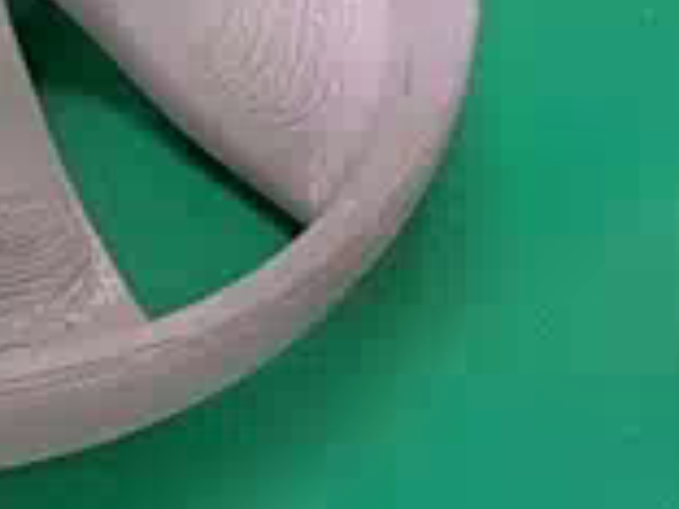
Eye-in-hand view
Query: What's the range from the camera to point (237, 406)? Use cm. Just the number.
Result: 22.5
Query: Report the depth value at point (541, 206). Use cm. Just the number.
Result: 29.6
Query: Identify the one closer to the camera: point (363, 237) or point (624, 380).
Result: point (363, 237)
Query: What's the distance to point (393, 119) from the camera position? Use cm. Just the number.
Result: 22.8
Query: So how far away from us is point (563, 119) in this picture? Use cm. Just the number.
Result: 31.5
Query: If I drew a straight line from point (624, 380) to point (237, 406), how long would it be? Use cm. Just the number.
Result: 11.6
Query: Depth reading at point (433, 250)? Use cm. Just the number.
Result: 27.2
